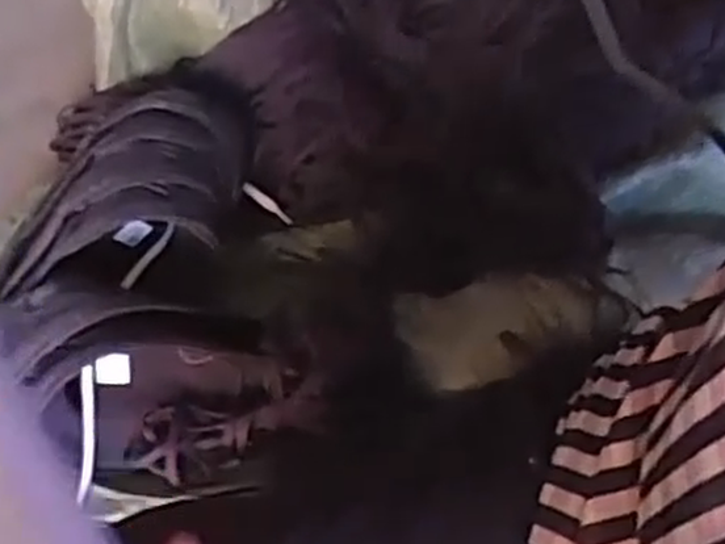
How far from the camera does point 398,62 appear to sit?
921mm

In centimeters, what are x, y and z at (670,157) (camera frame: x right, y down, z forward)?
(26.0, -9.7, 83.0)

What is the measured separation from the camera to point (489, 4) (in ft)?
2.93

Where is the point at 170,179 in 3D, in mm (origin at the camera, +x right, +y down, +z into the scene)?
(-167, -81, 833)

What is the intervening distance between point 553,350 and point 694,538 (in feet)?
1.62

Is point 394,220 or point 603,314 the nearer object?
point 603,314

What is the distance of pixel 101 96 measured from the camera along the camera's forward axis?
3.353 ft

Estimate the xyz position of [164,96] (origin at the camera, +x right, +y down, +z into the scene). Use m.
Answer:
(-0.186, -0.165, 0.901)

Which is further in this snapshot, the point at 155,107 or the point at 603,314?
the point at 155,107

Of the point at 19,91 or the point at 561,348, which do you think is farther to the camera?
the point at 19,91

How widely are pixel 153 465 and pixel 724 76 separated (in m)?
0.58

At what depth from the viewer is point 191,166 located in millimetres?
844

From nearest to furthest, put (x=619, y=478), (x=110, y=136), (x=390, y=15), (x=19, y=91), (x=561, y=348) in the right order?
(x=619, y=478) → (x=561, y=348) → (x=110, y=136) → (x=390, y=15) → (x=19, y=91)

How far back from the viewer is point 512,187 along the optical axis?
88.0 centimetres

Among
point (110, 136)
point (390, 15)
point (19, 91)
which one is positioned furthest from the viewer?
point (19, 91)

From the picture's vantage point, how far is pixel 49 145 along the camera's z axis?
104.9 cm

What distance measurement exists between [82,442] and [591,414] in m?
0.55

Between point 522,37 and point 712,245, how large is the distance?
0.25 meters

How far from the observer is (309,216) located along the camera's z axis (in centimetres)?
96.0

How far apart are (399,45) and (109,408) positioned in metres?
0.43

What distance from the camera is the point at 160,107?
889mm

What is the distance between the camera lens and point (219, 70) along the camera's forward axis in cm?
95.9

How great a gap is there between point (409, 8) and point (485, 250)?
261mm
